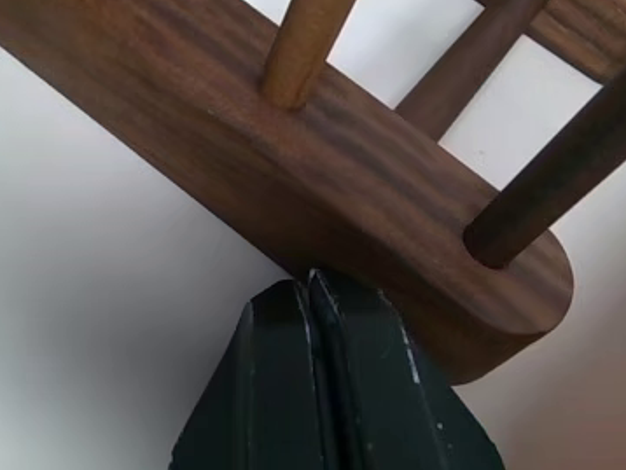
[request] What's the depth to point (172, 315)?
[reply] approximately 10.0 cm
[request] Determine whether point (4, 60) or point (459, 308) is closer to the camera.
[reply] point (459, 308)
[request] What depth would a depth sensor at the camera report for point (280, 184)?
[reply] approximately 9.5 cm
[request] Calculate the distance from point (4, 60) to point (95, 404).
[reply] approximately 6.4 cm
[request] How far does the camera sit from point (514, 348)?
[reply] approximately 9.7 cm
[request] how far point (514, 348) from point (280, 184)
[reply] approximately 3.9 cm
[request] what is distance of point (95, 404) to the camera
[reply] approximately 9.1 cm
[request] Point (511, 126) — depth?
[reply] approximately 15.4 cm
